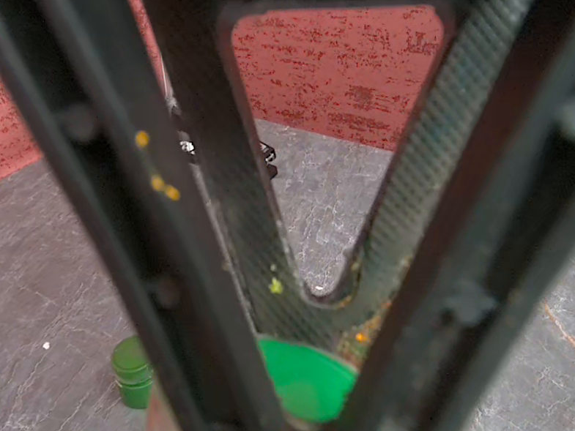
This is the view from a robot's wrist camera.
From the viewpoint of this photo, point (327, 162) is 631 millimeters away.
The distance of point (34, 426) from point (360, 107) is about 570 millimeters.
The actual distance between point (105, 357) and point (327, 162) is close to 363 millimeters.
Seen from the camera, point (360, 107) lies at a depth of 733 millimeters.
